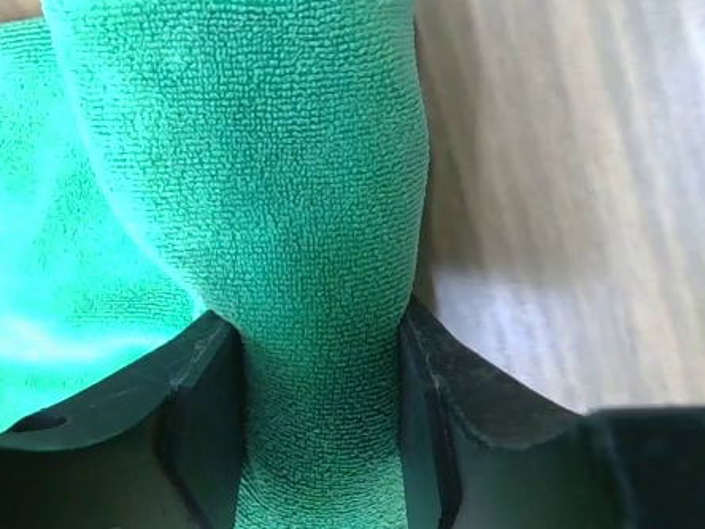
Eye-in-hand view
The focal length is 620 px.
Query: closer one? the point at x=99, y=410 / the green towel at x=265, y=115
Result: the point at x=99, y=410
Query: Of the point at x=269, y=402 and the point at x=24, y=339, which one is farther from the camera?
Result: the point at x=24, y=339
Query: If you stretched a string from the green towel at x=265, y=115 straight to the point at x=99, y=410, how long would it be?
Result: 56 mm
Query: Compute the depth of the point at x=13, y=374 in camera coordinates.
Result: 205 mm
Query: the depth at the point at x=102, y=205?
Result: 164 mm
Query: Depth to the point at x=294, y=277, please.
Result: 116 mm
